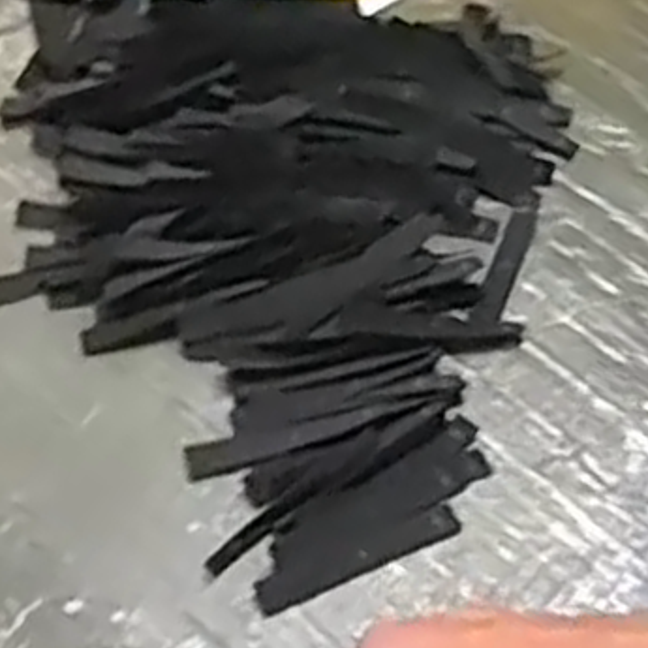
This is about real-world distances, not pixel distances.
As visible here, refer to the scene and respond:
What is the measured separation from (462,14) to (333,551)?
0.334 meters

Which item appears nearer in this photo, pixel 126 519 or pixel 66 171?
pixel 126 519

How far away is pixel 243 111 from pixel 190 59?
5.1cm

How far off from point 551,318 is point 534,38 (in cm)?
19.8

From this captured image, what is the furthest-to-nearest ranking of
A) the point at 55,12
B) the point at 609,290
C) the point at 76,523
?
the point at 55,12 > the point at 609,290 > the point at 76,523

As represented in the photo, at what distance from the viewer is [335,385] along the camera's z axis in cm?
61.9

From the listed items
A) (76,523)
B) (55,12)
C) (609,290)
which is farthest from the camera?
(55,12)

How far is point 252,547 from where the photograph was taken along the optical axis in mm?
573

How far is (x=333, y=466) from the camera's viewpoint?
599mm

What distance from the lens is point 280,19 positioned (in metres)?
0.727

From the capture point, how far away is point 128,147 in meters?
0.687

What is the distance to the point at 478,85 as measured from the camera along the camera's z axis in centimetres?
73.0

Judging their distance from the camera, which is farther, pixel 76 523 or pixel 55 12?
pixel 55 12

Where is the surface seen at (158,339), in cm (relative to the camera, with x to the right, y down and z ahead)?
(-7.7, 0.6, 63.3)

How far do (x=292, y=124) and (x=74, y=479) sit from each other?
20.7 centimetres

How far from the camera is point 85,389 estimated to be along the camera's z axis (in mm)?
622

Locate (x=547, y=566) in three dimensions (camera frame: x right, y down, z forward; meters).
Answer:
(0.094, 0.101, 0.572)

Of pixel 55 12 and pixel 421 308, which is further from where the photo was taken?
pixel 55 12

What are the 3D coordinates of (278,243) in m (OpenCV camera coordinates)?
(-0.021, -0.039, 0.644)

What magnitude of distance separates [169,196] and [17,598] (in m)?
0.207

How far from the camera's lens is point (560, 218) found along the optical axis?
2.251 ft

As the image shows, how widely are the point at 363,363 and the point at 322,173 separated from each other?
10.5 cm

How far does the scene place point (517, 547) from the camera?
577 mm
